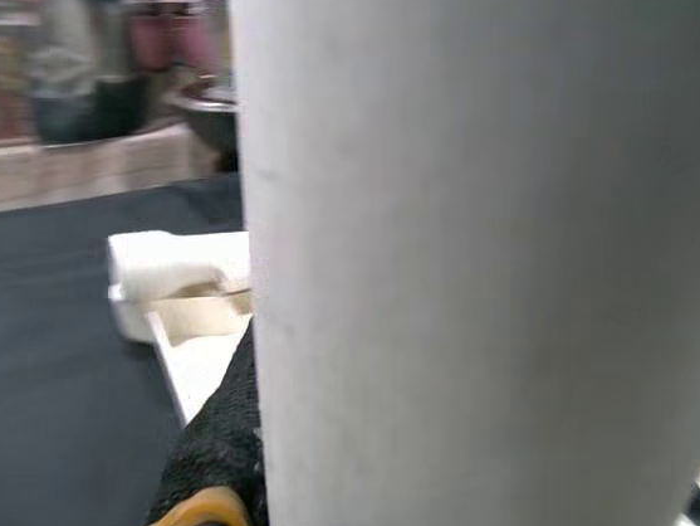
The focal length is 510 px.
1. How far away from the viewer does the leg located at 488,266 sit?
1.8 in
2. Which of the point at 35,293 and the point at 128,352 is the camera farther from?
the point at 35,293
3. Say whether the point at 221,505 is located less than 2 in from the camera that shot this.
nope
